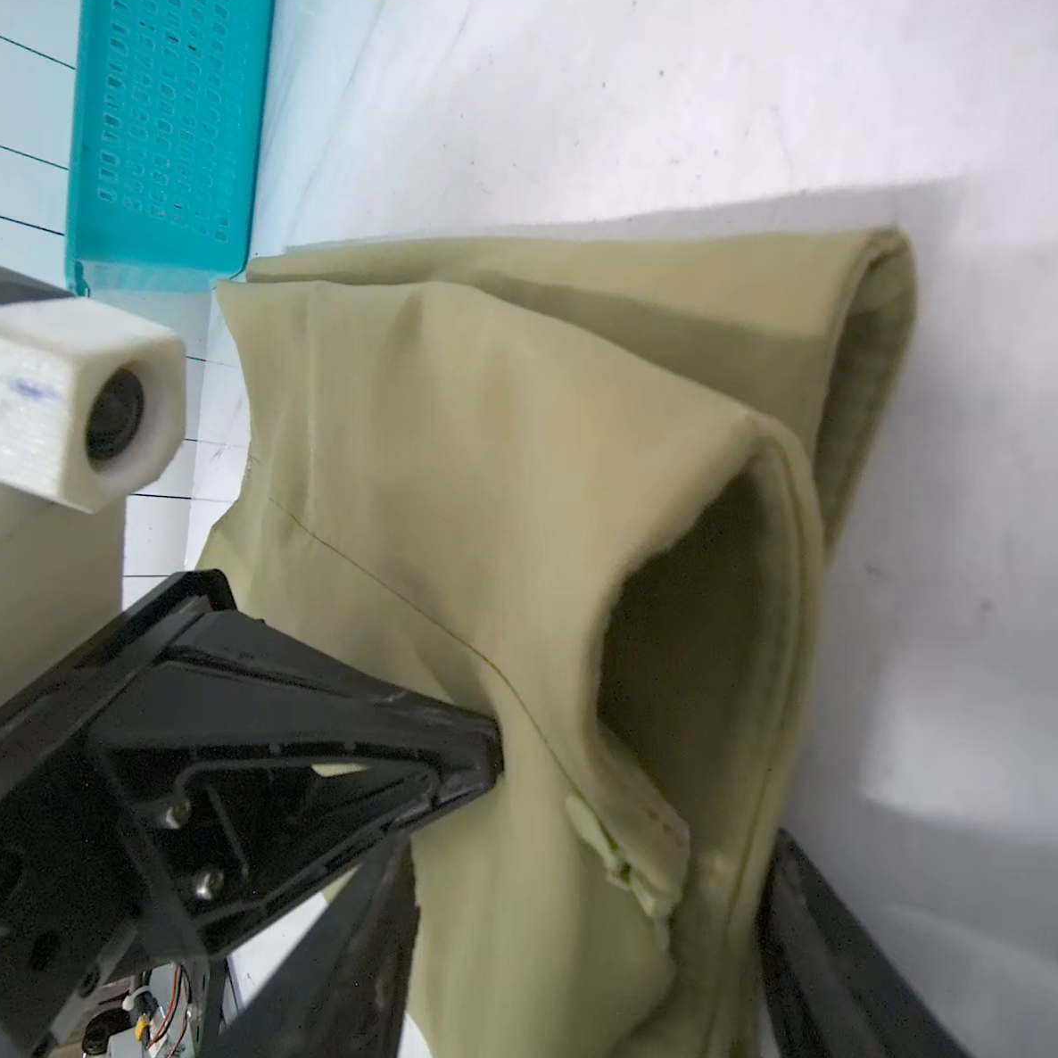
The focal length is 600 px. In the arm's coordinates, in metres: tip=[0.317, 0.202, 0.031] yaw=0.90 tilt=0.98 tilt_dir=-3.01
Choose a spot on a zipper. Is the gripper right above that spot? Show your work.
Zipper: at (619, 869)
Where the gripper would land: (604, 858)
Offset right in the picture ≈ 0.002 m
Offset up in the picture ≈ -0.001 m
Picture right, in the arm's axes = (cos(yaw), sin(yaw)) = (cos(0.90), sin(0.90)) = (0.622, 0.783)
Picture up, in the arm's axes = (-sin(yaw), cos(yaw)) = (-0.783, 0.622)
Move = offset right · picture right + offset up · picture up = 0.002 · (0.622, 0.783) + (-0.001) · (-0.783, 0.622) = (0.002, 0.001) m
Target = tip + move = (0.317, 0.202) + (0.002, 0.001) = (0.319, 0.203) m
Length of the move = √(0.002² + 0.001²) = 0.002 m
Lined up (within 0.02 m)? 0.002 < 0.02, so yes
